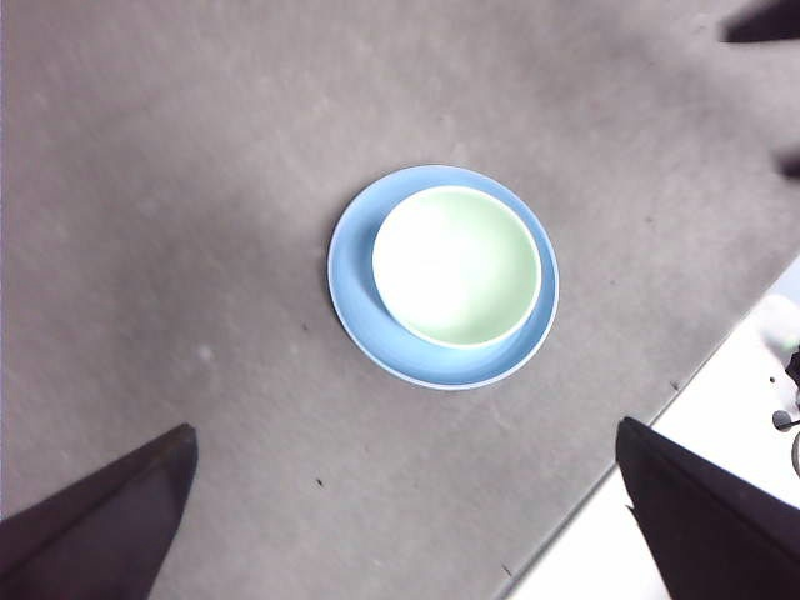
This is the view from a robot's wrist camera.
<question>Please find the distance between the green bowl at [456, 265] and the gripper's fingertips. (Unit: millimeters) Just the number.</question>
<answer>389</answer>
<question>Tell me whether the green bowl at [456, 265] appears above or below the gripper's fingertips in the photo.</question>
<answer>above</answer>
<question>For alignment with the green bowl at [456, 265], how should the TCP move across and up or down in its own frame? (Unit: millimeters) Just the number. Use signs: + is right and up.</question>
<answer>[41, -76]</answer>
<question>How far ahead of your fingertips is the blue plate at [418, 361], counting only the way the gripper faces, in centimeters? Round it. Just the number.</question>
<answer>32</answer>
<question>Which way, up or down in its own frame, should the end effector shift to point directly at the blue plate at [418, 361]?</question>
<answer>down</answer>
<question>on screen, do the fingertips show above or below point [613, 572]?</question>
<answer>above</answer>
